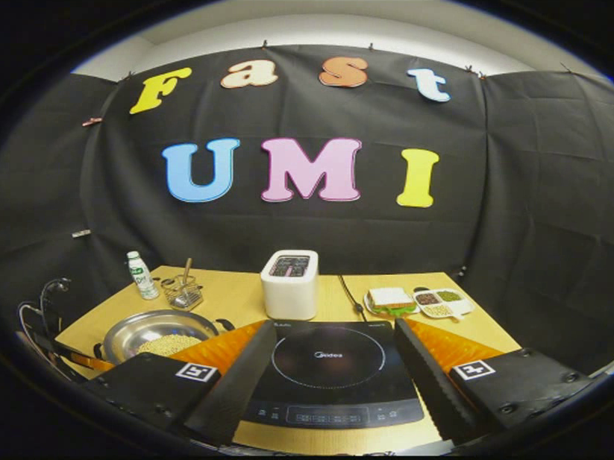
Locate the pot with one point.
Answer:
[154, 330]

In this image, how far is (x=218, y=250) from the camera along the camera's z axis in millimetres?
889

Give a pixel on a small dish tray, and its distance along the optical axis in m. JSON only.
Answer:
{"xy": [445, 301], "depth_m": 0.549}

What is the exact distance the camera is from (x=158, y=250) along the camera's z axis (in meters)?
0.894

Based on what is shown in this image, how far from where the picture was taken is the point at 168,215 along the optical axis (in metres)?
0.843

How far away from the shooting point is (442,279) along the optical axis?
74.2 cm

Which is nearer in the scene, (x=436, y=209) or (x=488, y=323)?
(x=488, y=323)

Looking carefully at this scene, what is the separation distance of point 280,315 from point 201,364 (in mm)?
461

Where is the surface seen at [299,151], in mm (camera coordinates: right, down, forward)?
(-32, -310, 744)

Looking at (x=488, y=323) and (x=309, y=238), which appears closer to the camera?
(x=488, y=323)

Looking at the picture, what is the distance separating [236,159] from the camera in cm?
76.3

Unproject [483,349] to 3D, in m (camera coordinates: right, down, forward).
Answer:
(0.086, 0.066, 0.067)

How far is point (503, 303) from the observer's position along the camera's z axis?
62.2cm

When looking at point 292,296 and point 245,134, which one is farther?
point 245,134

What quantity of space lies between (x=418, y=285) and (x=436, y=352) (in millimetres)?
723

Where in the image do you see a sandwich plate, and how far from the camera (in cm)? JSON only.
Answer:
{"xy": [392, 301], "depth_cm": 51.8}

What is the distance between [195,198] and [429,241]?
3.193ft

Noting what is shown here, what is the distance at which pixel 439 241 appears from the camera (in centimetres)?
83.3

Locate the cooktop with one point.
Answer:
(333, 366)

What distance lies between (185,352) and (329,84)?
0.891 m

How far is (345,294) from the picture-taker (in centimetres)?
66.8
